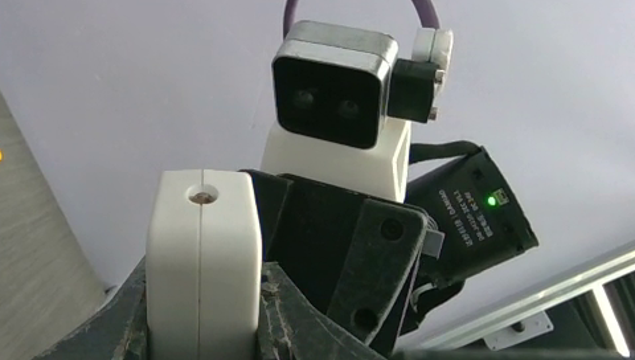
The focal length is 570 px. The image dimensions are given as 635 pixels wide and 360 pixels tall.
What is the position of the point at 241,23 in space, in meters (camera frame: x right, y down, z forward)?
(-0.114, -0.231, 0.840)

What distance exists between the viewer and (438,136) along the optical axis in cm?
89.4

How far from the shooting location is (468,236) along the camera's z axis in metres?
0.29

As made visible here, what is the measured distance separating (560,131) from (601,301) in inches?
124.73

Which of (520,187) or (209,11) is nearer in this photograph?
(209,11)

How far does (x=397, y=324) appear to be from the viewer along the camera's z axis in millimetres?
210

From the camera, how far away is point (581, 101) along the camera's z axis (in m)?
0.92

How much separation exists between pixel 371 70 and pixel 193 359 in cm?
13.4

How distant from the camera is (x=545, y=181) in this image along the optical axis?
92.4 centimetres

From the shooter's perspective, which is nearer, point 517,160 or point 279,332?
point 279,332

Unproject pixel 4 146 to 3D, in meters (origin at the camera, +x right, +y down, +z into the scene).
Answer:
(-0.413, -0.046, 0.701)

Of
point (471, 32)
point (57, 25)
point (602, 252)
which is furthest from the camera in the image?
point (602, 252)

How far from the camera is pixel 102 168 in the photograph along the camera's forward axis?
82.9 cm

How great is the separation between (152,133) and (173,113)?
44 mm

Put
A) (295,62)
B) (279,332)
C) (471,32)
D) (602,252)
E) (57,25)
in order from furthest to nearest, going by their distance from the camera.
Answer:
1. (602,252)
2. (471,32)
3. (57,25)
4. (295,62)
5. (279,332)

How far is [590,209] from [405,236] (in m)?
0.83

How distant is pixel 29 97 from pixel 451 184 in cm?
72.2

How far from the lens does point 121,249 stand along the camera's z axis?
0.84 m

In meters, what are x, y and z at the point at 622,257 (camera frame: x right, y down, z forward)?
(0.451, 0.118, 0.938)

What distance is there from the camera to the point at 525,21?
892mm

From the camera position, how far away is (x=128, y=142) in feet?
2.73

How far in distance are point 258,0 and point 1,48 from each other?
389 mm

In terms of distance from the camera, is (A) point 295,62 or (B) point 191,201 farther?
(A) point 295,62
